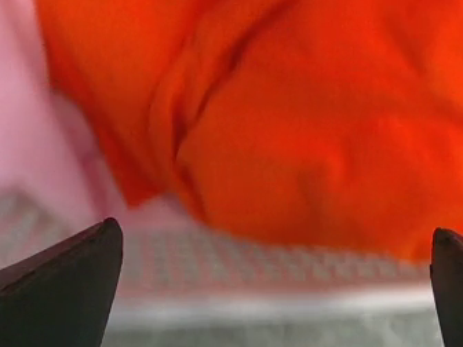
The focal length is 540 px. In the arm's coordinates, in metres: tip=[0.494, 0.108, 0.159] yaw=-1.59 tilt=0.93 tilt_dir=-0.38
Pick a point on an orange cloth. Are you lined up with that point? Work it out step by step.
Orange cloth: at (347, 43)
Going straight down, the gripper lands at: (216, 217)
Offset right in the picture ≈ 0.029 m
Offset up in the picture ≈ 0.059 m
Picture right, in the arm's axes = (cos(yaw), sin(yaw)) = (cos(-1.59), sin(-1.59)) = (-0.019, -1.000)
Picture up, in the arm's axes = (-sin(yaw), cos(yaw)) = (1.000, -0.019)
Move = offset right * picture right + offset up * picture up = 0.029 * (-0.019, -1.000) + 0.059 * (1.000, -0.019) = (0.058, -0.030) m
Target = tip + move = (0.494, 0.108) + (0.058, -0.030) = (0.552, 0.078) m
Length of the move = sqrt(0.058^2 + (-0.030)^2) = 0.065 m
Lined up (within 0.02 m)? 0.065 >= 0.02, so no
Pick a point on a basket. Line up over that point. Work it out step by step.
Basket: at (197, 274)
Going straight down, the gripper lands at: (216, 217)
Offset right in the picture ≈ -0.002 m
Offset up in the picture ≈ -0.024 m
Picture right, in the arm's axes = (cos(yaw), sin(yaw)) = (cos(-1.59), sin(-1.59)) = (-0.019, -1.000)
Picture up, in the arm's axes = (-sin(yaw), cos(yaw)) = (1.000, -0.019)
Move = offset right * picture right + offset up * picture up = -0.002 * (-0.019, -1.000) + (-0.024) * (1.000, -0.019) = (-0.024, 0.002) m
Target = tip + move = (0.494, 0.108) + (-0.024, 0.002) = (0.470, 0.110) m
Length of the move = sqrt((-0.024)^2 + 0.002^2) = 0.024 m
Lined up before moving (within 0.02 m)? 0.024 >= 0.02, so no
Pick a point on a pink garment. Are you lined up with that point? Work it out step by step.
Pink garment: at (8, 137)
Going straight down, the gripper lands at: (216, 217)
Offset right in the picture ≈ -0.069 m
Offset up in the picture ≈ 0.029 m
Picture right, in the arm's axes = (cos(yaw), sin(yaw)) = (cos(-1.59), sin(-1.59)) = (-0.019, -1.000)
Picture up, in the arm's axes = (-sin(yaw), cos(yaw)) = (1.000, -0.019)
Move = offset right * picture right + offset up * picture up = -0.069 * (-0.019, -1.000) + 0.029 * (1.000, -0.019) = (0.030, 0.068) m
Target = tip + move = (0.494, 0.108) + (0.030, 0.068) = (0.524, 0.176) m
Length of the move = sqrt(0.030^2 + 0.068^2) = 0.074 m
Lined up (within 0.02 m)? 0.074 >= 0.02, so no
